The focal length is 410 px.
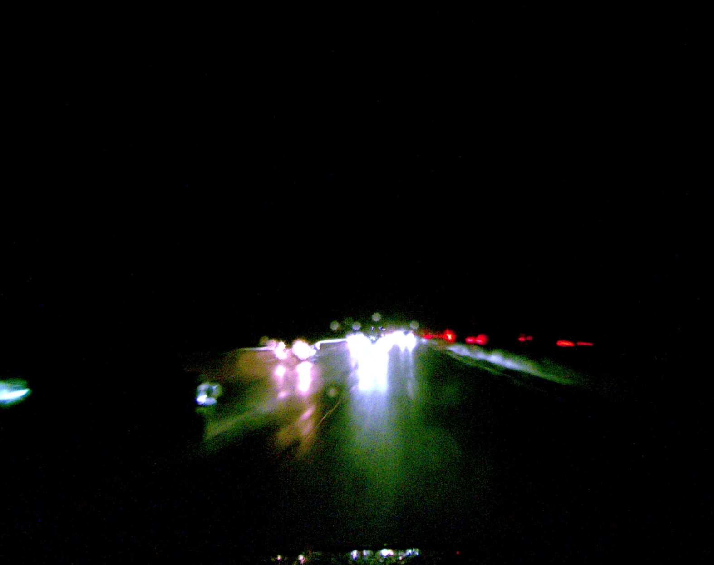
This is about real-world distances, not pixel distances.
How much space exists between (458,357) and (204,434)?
20254mm

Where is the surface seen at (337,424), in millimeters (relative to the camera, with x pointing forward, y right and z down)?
(7590, -374, 2660)

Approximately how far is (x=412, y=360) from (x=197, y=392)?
17.3 meters

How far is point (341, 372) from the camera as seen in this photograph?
1824 cm

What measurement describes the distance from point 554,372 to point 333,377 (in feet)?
30.4

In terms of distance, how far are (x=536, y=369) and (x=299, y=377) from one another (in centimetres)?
962

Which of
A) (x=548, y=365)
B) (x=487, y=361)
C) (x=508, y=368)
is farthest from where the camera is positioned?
(x=487, y=361)

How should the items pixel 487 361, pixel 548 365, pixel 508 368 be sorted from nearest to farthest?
pixel 548 365 → pixel 508 368 → pixel 487 361

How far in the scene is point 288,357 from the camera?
27.6m

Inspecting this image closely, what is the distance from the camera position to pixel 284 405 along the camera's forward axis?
9834mm

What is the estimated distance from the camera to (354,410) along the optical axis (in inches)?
347

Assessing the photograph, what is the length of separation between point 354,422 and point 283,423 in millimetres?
1370

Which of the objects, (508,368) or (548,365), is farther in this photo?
(508,368)

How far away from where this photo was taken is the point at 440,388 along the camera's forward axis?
11279 millimetres

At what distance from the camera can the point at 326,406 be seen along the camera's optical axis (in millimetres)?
9556

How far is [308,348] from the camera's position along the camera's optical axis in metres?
28.1

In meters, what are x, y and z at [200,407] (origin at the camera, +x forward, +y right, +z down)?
(6.05, -2.25, 1.80)

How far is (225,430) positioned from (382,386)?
20.9 feet

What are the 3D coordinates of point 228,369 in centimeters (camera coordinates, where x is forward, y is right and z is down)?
(2244, -677, 469)

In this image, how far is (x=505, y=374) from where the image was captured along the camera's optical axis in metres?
13.0

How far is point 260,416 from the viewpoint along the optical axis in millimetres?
8542
